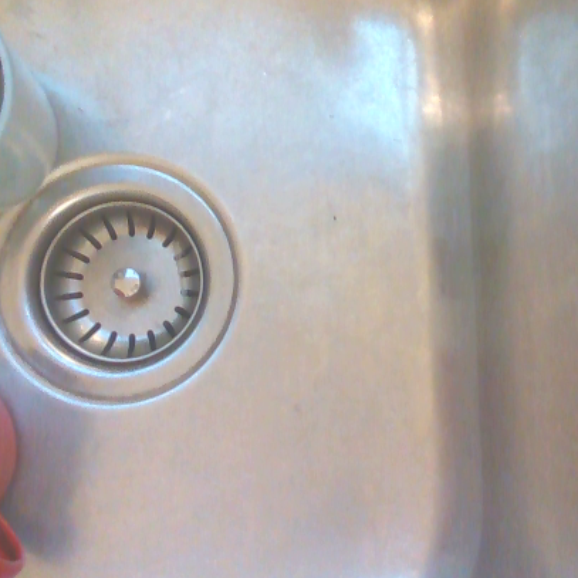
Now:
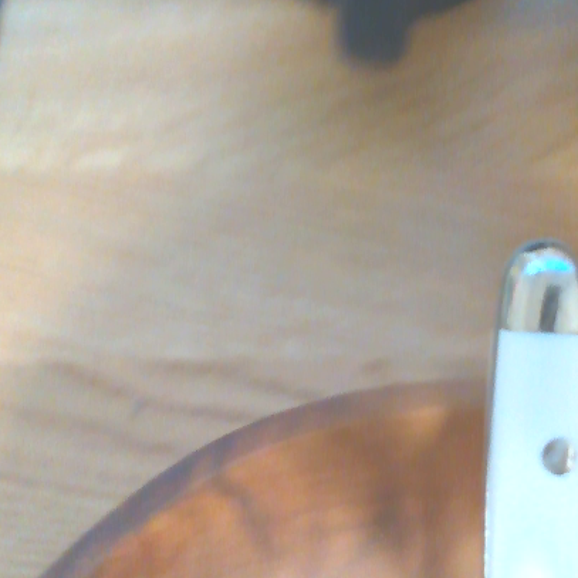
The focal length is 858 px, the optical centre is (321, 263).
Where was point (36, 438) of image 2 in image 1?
out of view
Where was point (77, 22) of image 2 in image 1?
out of view
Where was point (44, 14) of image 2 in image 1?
out of view
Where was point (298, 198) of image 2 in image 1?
out of view
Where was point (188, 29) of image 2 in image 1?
out of view
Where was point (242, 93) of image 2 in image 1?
out of view
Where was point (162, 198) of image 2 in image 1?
out of view
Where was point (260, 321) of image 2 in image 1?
out of view
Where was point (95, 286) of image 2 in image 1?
out of view
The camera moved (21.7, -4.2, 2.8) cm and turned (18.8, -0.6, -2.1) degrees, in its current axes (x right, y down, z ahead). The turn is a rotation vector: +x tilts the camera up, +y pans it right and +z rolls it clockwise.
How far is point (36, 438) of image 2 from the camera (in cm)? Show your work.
Match in image 1: out of view, so can't triangulate
Depth by eye ≈ 21.1 cm
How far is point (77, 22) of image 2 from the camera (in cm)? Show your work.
Match in image 1: out of view, so can't triangulate
Depth by eye ≈ 25.5 cm
